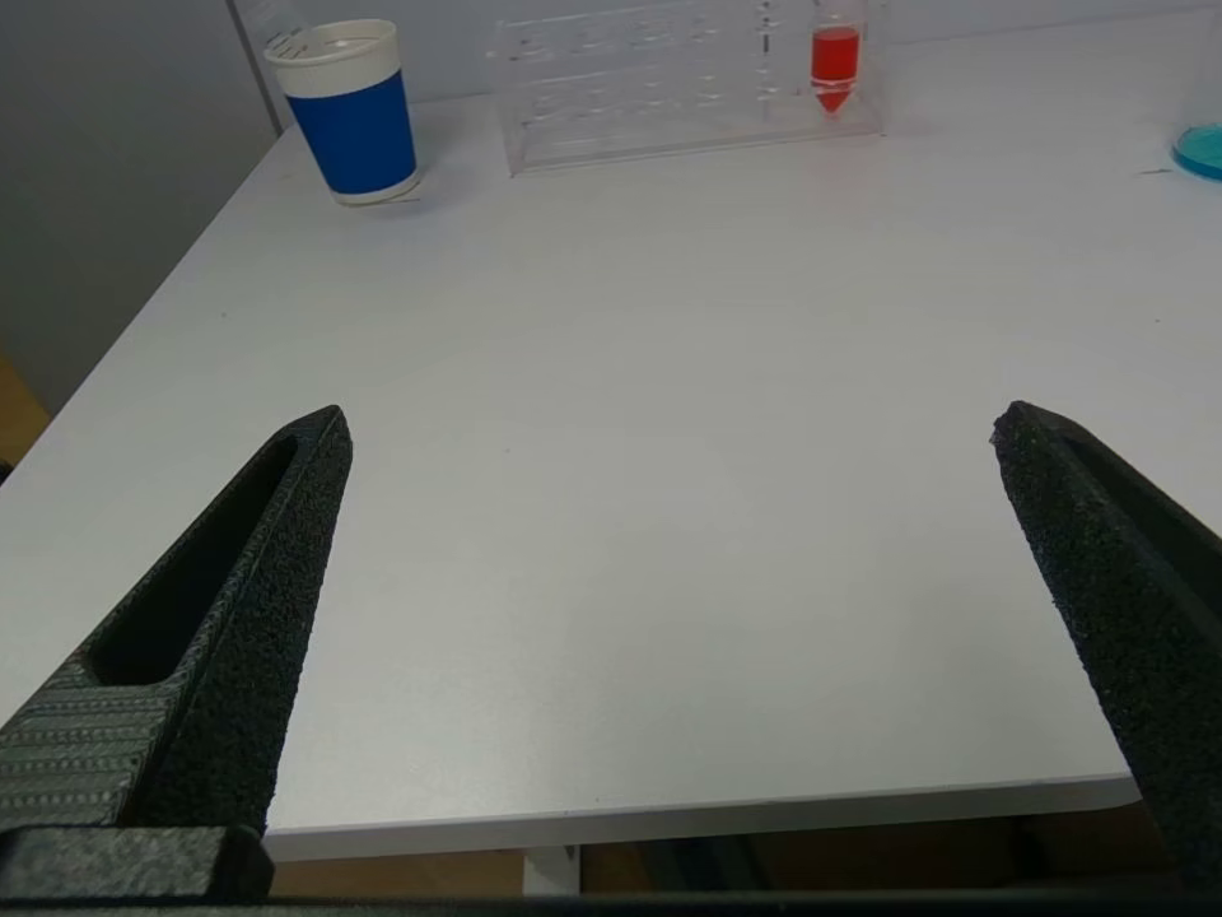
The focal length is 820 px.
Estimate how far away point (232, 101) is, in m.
0.729
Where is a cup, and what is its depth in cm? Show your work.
Position in the image: (337, 68)
Opposite edges: (297, 121), (406, 105)
Apparent size = sqrt((406 - 297)^2 + (121 - 105)^2) = 110 px
Real size ≈ 6.7 cm
Distance = focal length * real size / apparent size = 820 * 6.7 / 110 = 49.9 cm
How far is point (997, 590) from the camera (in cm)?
25.1
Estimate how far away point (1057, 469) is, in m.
0.107
